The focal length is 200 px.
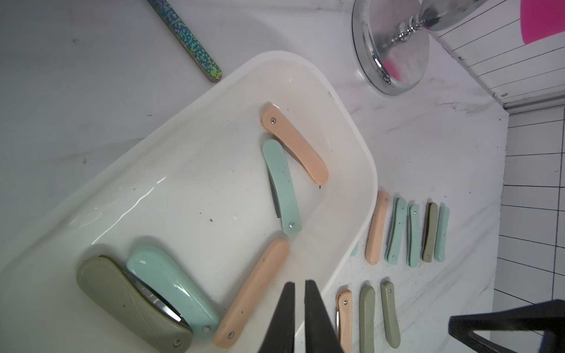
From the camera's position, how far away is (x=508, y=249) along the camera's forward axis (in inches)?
21.84

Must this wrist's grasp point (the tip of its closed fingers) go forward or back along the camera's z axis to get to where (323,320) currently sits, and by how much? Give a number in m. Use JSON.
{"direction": "back", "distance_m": 0.027}

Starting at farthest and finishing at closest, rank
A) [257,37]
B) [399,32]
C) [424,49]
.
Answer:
[424,49] > [399,32] > [257,37]

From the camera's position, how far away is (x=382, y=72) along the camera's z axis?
27.1cm

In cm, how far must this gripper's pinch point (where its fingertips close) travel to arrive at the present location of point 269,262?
10.4

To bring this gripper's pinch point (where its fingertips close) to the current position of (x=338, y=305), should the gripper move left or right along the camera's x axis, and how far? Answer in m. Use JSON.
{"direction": "right", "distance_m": 0.060}

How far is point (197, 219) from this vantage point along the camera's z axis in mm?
172

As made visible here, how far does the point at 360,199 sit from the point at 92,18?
25.5 cm

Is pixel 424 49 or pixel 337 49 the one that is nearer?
pixel 337 49

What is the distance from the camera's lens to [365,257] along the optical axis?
0.921 ft

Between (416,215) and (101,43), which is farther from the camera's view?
(416,215)

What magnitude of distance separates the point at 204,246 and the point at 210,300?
4.7cm

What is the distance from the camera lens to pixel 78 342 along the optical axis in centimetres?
13.3

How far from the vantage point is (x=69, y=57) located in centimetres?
13.4

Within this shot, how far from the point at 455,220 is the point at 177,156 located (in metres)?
0.525

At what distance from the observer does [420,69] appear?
307 millimetres

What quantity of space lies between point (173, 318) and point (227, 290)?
4.4 cm

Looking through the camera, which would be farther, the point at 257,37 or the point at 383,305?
the point at 383,305

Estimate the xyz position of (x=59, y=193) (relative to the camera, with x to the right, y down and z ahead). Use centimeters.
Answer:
(-15.6, 1.0, 13.3)

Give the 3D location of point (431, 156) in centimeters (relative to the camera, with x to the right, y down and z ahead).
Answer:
(26.0, -3.5, 36.9)

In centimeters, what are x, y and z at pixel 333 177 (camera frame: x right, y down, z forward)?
(5.1, 0.0, 23.6)

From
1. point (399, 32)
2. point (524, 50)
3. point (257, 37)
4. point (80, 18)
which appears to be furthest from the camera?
point (524, 50)

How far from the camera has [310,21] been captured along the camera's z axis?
231 mm

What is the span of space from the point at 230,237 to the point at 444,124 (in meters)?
0.441

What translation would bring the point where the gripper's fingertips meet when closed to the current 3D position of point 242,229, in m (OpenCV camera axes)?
(-0.047, -0.003, 0.097)

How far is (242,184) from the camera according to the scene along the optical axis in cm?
19.2

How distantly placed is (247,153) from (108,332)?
0.538 feet
